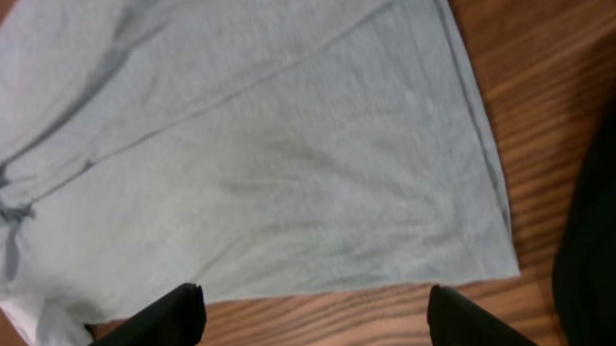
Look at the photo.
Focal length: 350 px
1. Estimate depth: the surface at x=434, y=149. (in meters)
Estimated at 0.188 meters.
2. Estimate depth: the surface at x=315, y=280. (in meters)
Estimated at 0.247 meters.
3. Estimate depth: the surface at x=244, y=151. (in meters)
Estimated at 0.242 meters.
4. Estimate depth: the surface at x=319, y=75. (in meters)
Estimated at 0.203 meters.
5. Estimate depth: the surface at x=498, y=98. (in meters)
Estimated at 0.169 meters.
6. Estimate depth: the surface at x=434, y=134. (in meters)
Estimated at 0.186 meters.
